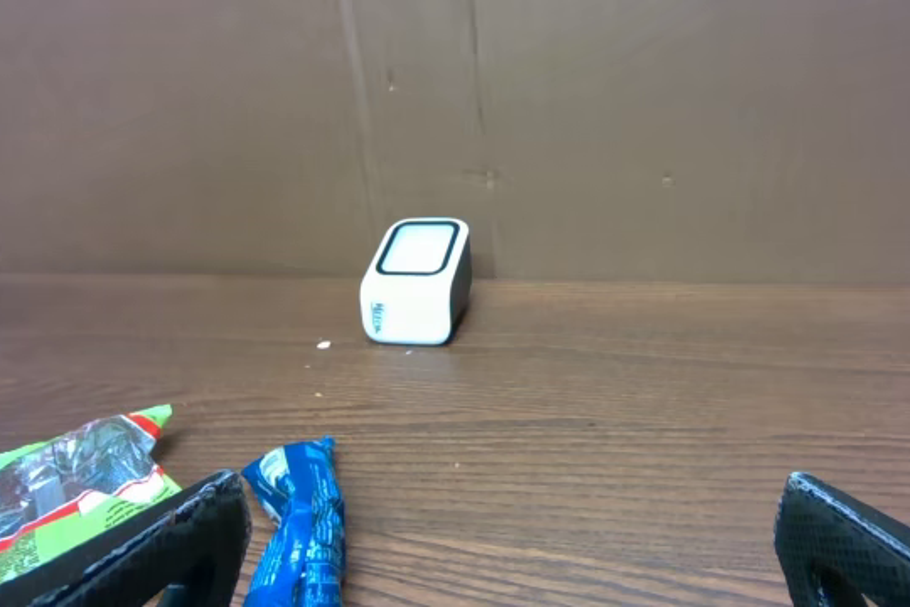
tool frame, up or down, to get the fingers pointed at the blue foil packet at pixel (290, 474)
down

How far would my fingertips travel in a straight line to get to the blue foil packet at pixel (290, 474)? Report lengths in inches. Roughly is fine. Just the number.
10

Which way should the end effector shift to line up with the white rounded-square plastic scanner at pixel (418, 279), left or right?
left

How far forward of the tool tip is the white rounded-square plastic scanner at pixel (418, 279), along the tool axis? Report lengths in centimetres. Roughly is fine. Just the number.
41

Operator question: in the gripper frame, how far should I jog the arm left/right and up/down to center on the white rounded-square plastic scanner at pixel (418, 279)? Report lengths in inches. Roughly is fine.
left: 3, then down: 5

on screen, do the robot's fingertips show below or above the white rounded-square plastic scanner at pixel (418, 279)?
below

